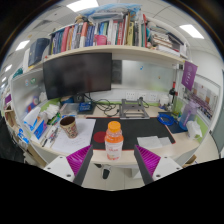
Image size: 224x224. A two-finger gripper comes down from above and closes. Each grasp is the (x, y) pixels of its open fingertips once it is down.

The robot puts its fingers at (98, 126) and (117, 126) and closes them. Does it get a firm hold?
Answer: No

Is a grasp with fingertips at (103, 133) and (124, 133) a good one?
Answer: Yes

